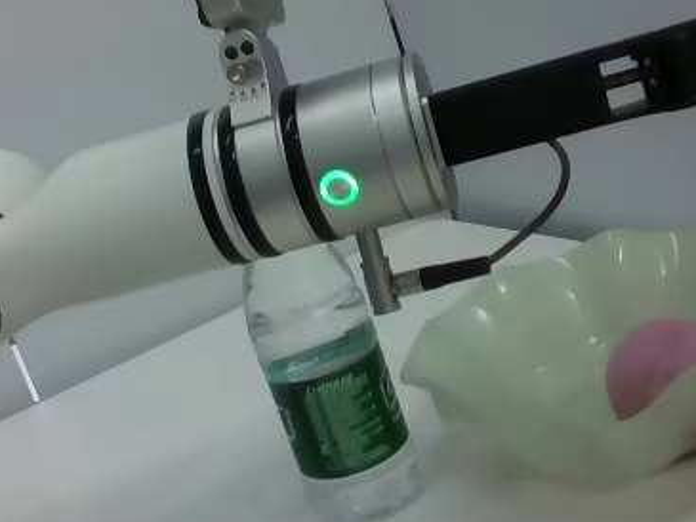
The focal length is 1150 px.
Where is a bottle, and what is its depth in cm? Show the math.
Position in the image: (313, 334)
Endpoints: (277, 403), (385, 367)
Size in pixels = sqrt((385 - 277)^2 + (403 - 367)^2) = 114 px
Actual size ≈ 5.6 cm
Distance = focal length * actual size / size in pixels = 1150 * 5.6 / 114 = 56.5 cm
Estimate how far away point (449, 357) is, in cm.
61.5
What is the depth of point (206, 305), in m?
0.979
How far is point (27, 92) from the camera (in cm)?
89.6
